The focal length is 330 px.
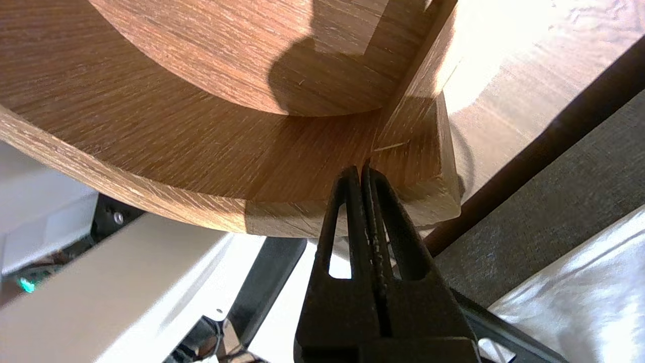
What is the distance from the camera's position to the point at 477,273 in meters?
0.566

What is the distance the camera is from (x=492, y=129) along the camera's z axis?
66.5 cm

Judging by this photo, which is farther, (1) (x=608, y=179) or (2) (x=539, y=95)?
(2) (x=539, y=95)

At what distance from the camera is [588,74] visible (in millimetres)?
570

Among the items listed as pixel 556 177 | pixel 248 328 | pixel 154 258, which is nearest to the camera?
pixel 154 258

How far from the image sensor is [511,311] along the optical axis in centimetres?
45.3

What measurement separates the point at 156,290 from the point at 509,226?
0.571m

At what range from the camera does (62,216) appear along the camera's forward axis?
24.7cm

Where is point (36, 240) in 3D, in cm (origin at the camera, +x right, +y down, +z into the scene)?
(-21.3, 4.1, 23.9)

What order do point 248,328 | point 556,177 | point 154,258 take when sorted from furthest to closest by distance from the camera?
point 556,177 > point 248,328 > point 154,258

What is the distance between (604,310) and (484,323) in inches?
6.65

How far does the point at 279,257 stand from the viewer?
28.2cm

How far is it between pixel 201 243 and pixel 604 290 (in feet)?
1.372

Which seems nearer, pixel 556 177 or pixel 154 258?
pixel 154 258

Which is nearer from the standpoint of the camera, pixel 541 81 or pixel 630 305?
pixel 630 305

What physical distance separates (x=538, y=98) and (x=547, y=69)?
0.182ft

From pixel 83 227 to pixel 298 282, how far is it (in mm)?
207

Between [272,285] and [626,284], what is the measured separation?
1.208 ft

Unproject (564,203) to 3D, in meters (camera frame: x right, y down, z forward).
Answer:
(0.359, 0.028, 0.480)

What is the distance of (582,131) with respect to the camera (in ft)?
2.047

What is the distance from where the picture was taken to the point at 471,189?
74.2cm

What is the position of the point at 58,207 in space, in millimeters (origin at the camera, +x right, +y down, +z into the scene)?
(-190, 17, 232)

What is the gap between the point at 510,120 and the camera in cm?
64.9
